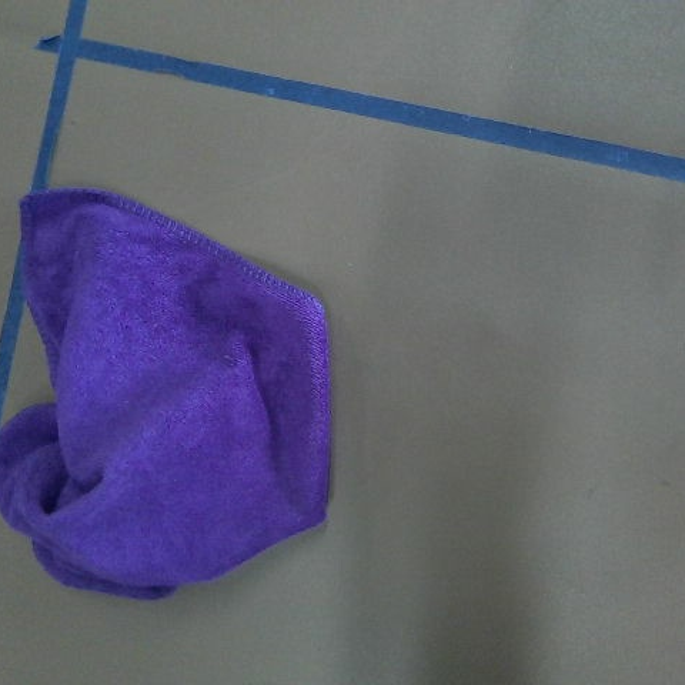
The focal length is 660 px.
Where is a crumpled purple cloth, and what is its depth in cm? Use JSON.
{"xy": [167, 427], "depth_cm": 28.2}
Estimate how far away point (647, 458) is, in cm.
30.2
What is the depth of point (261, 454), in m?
0.319
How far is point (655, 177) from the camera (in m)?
0.297
